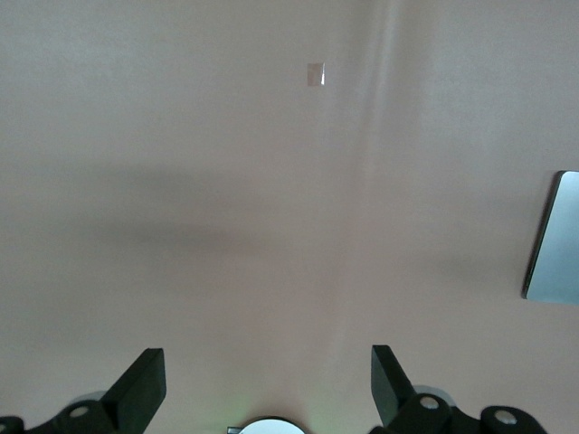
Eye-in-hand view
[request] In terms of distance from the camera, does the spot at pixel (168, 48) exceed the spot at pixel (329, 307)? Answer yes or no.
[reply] no
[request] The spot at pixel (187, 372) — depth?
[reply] ~62.7 centimetres
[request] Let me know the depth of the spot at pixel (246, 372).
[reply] ~62.4 centimetres
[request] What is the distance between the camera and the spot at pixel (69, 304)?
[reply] ~59.7 centimetres
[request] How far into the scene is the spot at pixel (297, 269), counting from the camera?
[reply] ~56.6 centimetres
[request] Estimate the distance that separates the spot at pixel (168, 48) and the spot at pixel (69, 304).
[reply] ~45.2 centimetres
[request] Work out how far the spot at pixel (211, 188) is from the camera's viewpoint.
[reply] ~53.4 centimetres
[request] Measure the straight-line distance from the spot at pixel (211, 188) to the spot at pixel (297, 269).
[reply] ~18.6 centimetres
